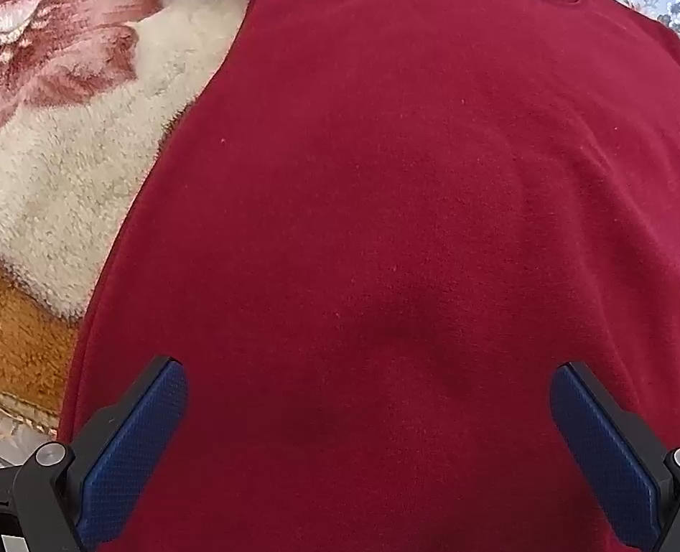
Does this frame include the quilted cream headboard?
No.
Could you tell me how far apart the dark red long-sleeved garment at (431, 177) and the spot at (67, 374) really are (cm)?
15.0
